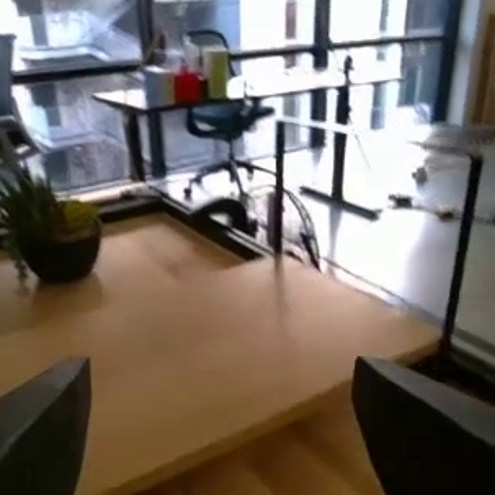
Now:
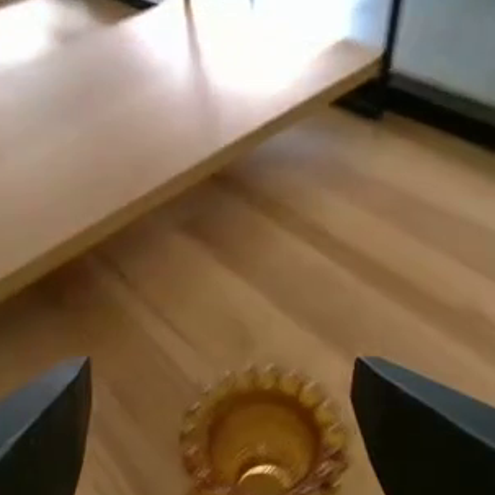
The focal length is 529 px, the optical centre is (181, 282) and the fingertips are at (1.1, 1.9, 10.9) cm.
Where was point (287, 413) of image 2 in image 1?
out of view
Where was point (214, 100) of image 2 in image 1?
[295, 356]
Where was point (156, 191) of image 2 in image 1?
[240, 433]
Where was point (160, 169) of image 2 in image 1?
[246, 412]
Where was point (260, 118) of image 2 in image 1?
[333, 379]
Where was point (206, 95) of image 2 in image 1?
[289, 350]
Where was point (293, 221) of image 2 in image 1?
[354, 476]
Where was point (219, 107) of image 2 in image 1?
[299, 363]
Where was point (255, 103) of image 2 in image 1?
[330, 364]
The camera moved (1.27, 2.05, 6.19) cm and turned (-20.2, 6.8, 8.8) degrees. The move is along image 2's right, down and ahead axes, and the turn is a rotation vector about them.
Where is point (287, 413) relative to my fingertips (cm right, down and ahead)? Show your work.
Match in image 1: out of view, so can't triangulate
Estimated depth ~ 13.7 cm
Right of the camera = (x - centre x) * depth / focal length = (287 - 181) * 13.7 / 529 = 2.7 cm
Down from the camera = (y - centre y) * depth / focal length = (413 - 282) * 13.7 / 529 = 3.4 cm
From the fingertips = (right, down, depth) - fingertips = (2.7, 3.4, 13.7) - (1.1, 1.9, 10.9) = (1.6, 1.5, 2.8) cm
Between the fingers? no
